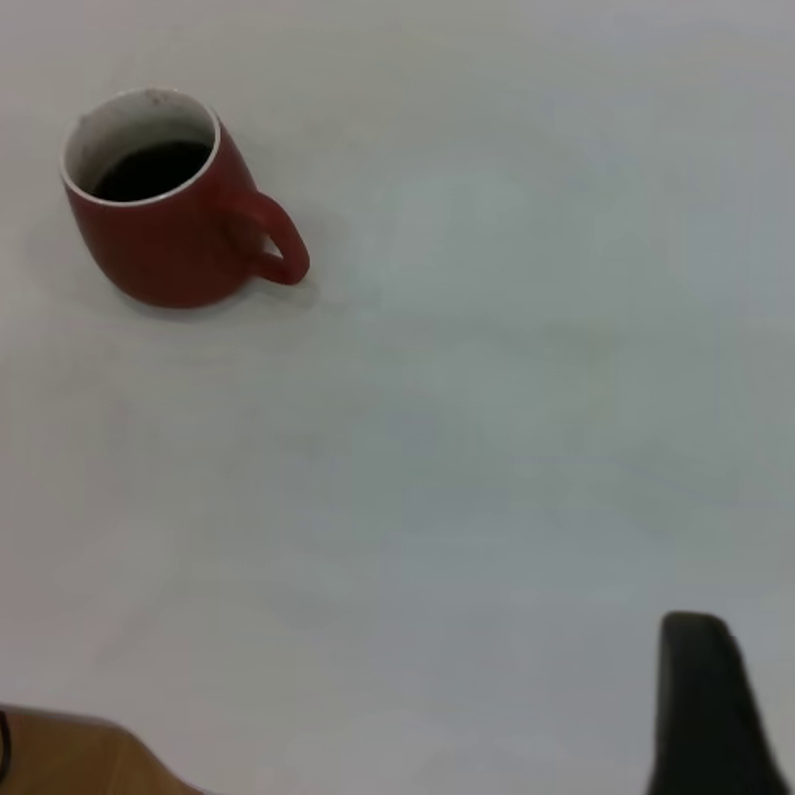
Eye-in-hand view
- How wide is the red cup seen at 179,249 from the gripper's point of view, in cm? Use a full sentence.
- Edge to edge, the red cup seen at 179,249 spans 9.4 centimeters.
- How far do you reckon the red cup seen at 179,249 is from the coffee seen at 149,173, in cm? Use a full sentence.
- Between the red cup seen at 179,249 and the coffee seen at 149,173, the distance is 5.4 centimeters.
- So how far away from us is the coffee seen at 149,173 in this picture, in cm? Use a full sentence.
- The distance from the camera to the coffee seen at 149,173 is 54.4 centimeters.
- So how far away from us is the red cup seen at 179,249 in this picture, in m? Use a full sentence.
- The range from the camera to the red cup seen at 179,249 is 0.523 meters.
